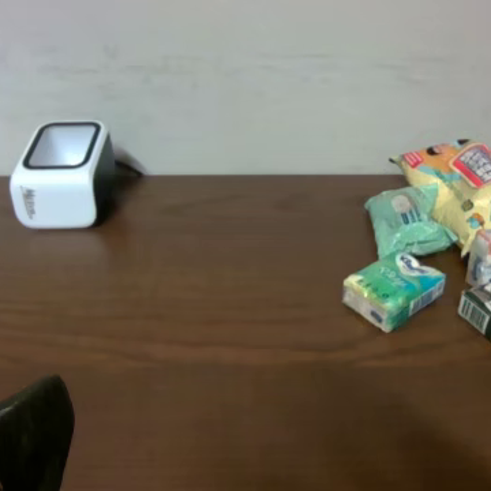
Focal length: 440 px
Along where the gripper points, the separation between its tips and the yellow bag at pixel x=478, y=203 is 33.9 centimeters.
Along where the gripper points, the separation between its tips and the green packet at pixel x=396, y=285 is 23.5 centimeters.
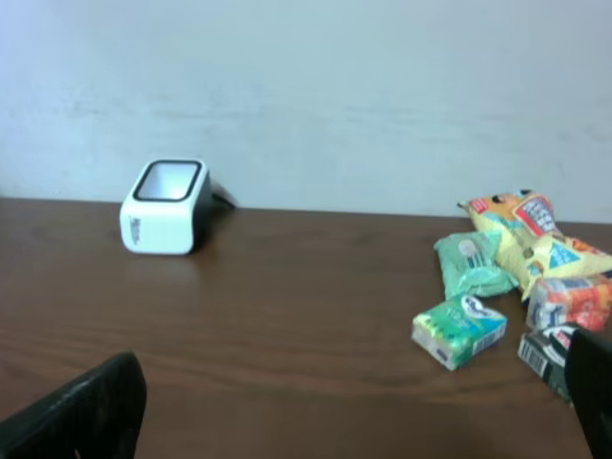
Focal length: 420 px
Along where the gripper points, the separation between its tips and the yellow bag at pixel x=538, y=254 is 31.8 centimeters.
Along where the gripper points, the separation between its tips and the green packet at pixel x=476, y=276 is 29.9 centimeters.
